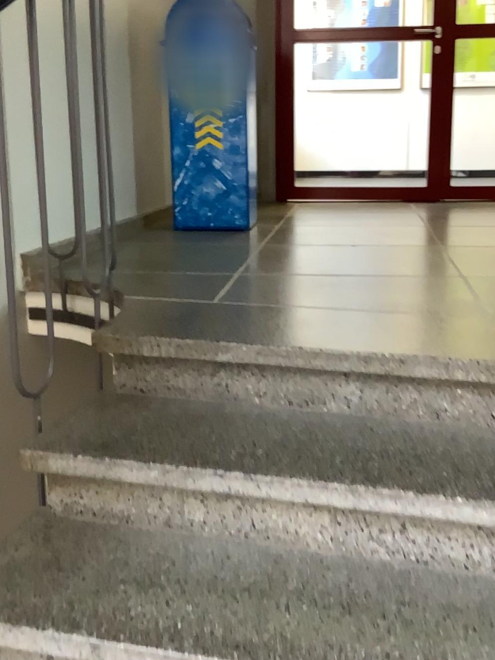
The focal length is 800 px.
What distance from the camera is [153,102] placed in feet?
12.2

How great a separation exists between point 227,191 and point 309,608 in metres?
2.53

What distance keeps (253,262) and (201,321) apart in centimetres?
82

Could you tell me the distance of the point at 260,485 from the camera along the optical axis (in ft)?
5.03

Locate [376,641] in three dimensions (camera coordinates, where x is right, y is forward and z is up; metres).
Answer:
(0.20, 1.30, -0.49)

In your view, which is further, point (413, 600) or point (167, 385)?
point (167, 385)

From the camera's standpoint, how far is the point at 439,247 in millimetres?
2963

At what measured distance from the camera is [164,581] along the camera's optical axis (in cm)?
147

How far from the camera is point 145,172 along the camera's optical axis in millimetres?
3744

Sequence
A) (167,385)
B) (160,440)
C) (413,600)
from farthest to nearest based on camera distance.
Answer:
(167,385) > (160,440) > (413,600)

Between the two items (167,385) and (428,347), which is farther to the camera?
(167,385)

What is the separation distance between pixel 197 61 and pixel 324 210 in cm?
110

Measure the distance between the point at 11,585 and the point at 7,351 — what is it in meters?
0.84

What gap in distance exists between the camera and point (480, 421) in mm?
1657

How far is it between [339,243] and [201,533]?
1727 millimetres

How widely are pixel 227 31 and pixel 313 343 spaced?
2228 millimetres

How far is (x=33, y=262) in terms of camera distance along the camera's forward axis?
2708mm

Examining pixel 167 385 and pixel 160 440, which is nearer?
pixel 160 440

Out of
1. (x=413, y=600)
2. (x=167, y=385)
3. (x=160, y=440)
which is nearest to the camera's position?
(x=413, y=600)

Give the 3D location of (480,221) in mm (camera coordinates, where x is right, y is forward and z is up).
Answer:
(1092, 3672, 508)

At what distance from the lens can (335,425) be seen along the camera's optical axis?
170cm

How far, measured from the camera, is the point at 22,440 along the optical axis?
256cm

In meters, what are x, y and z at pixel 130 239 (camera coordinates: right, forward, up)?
(-0.49, 3.34, 0.38)
